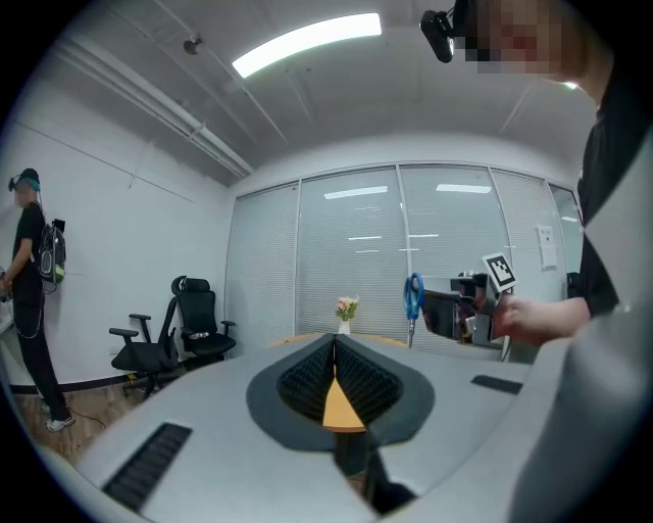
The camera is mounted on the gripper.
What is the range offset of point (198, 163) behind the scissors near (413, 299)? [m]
1.34 m.
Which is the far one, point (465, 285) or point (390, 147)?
Point (390, 147).
